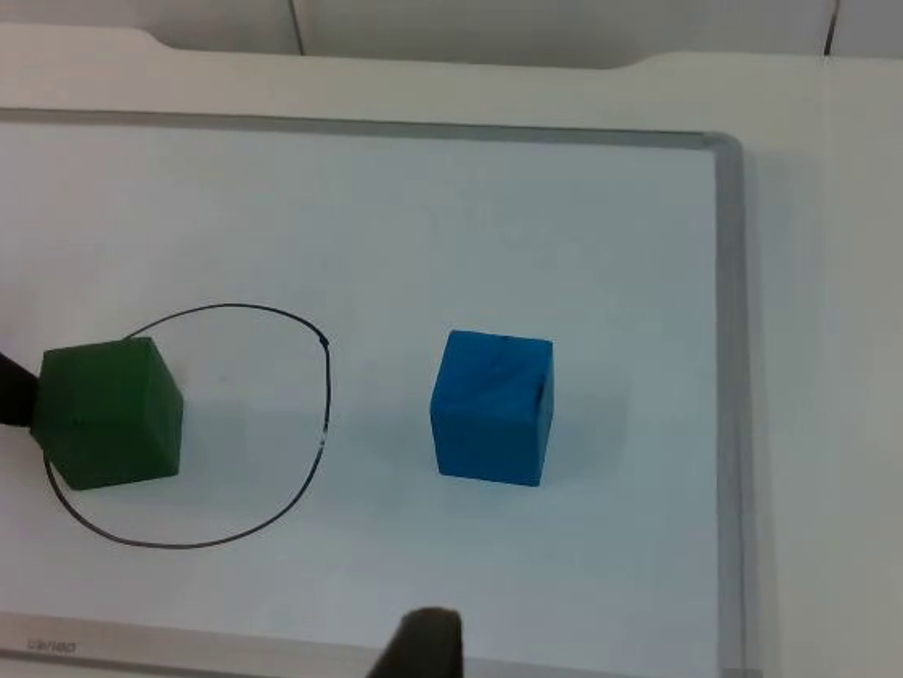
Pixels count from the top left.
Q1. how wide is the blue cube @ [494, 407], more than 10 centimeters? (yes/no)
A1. no

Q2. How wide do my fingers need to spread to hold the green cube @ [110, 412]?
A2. 7.5 centimeters

